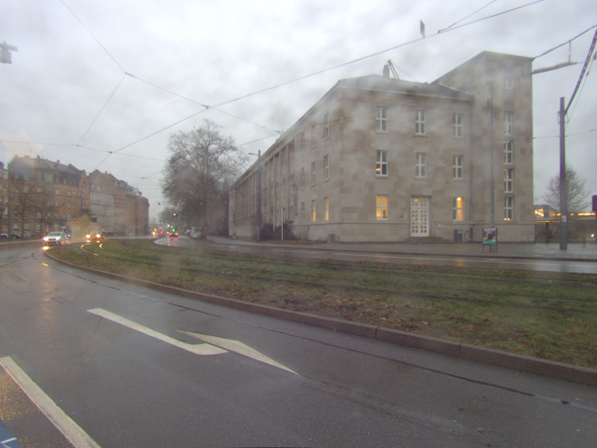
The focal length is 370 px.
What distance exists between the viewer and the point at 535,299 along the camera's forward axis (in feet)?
24.6

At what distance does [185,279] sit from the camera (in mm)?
10228

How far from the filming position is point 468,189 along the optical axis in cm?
3293

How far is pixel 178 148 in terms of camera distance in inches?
1984

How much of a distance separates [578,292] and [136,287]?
10.1m

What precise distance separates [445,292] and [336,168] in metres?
22.7

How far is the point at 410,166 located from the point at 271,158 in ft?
80.8

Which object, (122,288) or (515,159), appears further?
(515,159)

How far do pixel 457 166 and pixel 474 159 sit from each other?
1.49 m

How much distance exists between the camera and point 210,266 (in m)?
14.8

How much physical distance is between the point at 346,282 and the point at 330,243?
67.1 feet

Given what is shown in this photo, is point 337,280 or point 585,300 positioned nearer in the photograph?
point 585,300

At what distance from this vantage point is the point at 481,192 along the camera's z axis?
32.1 metres

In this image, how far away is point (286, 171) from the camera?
4583cm

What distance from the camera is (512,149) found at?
1292 inches

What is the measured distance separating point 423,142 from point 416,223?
662cm

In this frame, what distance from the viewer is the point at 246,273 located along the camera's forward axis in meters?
11.6

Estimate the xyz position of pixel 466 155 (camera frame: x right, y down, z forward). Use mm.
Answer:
(14308, -5729, 32971)

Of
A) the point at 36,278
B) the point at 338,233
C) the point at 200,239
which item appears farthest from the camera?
the point at 200,239

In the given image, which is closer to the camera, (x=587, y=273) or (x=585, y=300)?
(x=585, y=300)

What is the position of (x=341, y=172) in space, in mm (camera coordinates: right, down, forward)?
(3295, -3901, 29397)

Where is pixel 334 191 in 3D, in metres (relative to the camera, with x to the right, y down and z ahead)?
(2.88, -2.54, 30.51)

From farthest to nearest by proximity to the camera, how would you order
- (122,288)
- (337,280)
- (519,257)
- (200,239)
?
(200,239) → (519,257) → (337,280) → (122,288)
